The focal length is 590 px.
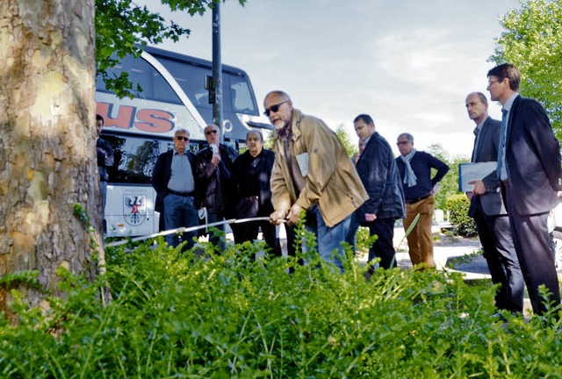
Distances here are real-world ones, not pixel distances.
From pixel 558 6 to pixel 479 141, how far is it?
29.2 meters

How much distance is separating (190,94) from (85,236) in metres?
12.7

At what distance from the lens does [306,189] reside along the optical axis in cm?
424

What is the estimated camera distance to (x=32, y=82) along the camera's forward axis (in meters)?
2.67

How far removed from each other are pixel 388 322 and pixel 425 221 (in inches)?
232

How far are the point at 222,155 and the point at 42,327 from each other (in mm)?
5687

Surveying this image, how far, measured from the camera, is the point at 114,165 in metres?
13.9

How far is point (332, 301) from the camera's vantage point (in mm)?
2252

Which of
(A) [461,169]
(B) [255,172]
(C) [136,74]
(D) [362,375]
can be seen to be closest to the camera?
(D) [362,375]

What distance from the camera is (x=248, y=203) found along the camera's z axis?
714cm

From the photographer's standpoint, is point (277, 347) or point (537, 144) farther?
point (537, 144)

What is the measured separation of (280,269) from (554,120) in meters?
28.9

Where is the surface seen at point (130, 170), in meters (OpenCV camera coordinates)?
(-3.63, -0.45, 14.12)

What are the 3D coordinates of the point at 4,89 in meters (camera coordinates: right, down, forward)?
(-1.24, -0.45, 2.64)

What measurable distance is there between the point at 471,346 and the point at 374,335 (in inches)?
16.9

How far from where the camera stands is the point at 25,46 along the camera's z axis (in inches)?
106

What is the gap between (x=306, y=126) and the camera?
14.2 feet

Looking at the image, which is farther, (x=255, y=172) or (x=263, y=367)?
(x=255, y=172)

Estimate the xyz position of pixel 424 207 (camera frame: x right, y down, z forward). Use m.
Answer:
(1.95, 0.24, 7.96)

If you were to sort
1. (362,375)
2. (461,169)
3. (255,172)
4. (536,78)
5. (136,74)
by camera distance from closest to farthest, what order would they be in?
1. (362,375)
2. (461,169)
3. (255,172)
4. (136,74)
5. (536,78)

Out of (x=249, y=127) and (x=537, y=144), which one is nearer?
(x=537, y=144)

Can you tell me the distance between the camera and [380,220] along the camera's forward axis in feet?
19.8

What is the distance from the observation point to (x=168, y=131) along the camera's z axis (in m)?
14.5
